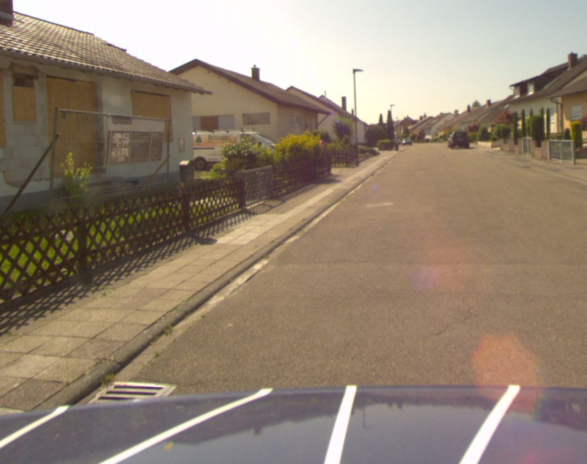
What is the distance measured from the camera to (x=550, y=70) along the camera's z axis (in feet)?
169

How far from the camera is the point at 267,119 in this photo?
29.0m

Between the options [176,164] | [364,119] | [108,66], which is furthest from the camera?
[364,119]

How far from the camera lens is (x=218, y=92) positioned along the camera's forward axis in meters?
29.6

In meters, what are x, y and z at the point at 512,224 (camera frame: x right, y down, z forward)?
(4.03, -0.13, 8.50)

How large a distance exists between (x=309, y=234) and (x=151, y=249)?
2702 millimetres

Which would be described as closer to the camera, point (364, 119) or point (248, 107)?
point (248, 107)

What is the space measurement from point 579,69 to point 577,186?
3603 centimetres

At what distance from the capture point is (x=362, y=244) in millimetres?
7740

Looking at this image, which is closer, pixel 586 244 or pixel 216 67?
pixel 586 244

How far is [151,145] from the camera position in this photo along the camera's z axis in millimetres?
10084

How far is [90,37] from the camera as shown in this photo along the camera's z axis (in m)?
19.6

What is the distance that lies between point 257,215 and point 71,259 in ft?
15.1

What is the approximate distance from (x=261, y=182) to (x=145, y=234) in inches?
215

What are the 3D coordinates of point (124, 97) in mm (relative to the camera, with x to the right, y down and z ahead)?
(-4908, -4004, 14455)

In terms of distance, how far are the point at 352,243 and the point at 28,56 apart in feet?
26.9

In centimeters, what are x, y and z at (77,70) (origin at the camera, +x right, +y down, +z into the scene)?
(-496, -381, 1145)

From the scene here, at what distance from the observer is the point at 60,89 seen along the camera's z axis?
1229 cm

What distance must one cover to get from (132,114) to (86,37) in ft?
22.5

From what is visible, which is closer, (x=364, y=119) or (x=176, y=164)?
(x=176, y=164)

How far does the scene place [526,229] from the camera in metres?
7.91

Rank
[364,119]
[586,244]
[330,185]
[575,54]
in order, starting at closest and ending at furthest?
[586,244] < [330,185] < [575,54] < [364,119]

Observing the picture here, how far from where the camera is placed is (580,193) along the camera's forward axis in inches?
472
